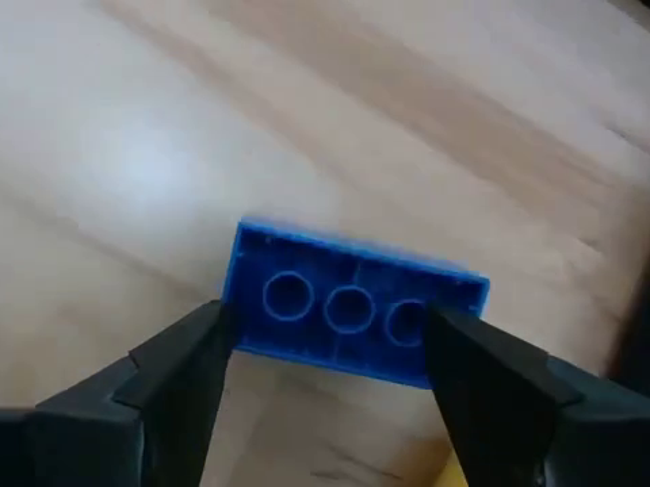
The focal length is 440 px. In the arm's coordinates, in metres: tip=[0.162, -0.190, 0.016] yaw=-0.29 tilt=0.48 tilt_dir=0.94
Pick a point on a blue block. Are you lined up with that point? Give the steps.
Blue block: pixel (355, 305)
Spot straight below the gripper: (321, 320)
Gap right in the image ≈ 0.008 m
Gap up in the image ≈ 0.004 m
Image right, in the arm's axes = (cos(yaw), sin(yaw)) = (cos(-0.29), sin(-0.29)) = (0.958, -0.286)
Image up, in the arm's axes = (-sin(yaw), cos(yaw)) = (0.286, 0.958)
Move = gap right × image right + gap up × image up = 0.008 × (0.958, -0.286) + 0.004 × (0.286, 0.958) = (0.009, 0.002) m
Goal = tip + move = (0.162, -0.190) + (0.009, 0.002) = (0.171, -0.188) m
Length of the move = √(0.009² + 0.002²) = 0.009 m
Lined up (within 0.02 m)? 0.009 < 0.02, so yes
